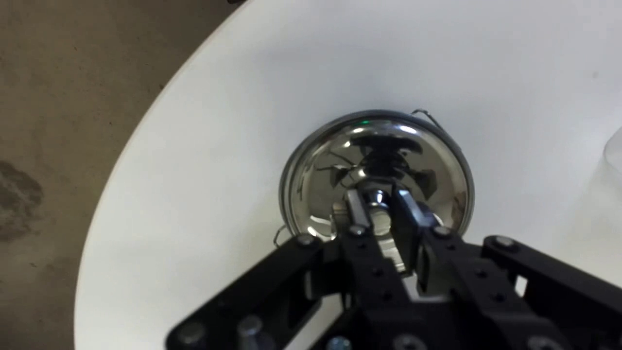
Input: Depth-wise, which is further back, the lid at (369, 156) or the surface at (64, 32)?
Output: surface at (64, 32)
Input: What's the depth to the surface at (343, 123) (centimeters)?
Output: 17.6
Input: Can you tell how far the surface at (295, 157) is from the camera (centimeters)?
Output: 18.4
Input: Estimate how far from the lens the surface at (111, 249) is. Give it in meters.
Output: 0.290
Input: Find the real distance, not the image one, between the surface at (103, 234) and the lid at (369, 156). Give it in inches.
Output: 9.0
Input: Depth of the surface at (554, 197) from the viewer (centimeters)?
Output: 24.8
